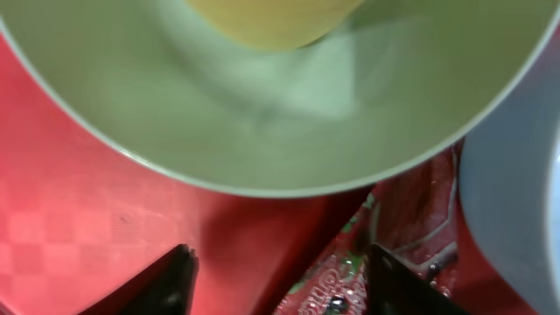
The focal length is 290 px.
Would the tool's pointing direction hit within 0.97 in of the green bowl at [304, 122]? no
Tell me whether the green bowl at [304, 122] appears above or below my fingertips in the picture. Above.
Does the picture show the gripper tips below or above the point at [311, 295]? Above.
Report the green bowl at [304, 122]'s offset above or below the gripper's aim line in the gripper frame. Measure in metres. 0.039 m up.
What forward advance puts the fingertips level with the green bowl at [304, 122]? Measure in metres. 0.025 m forward.
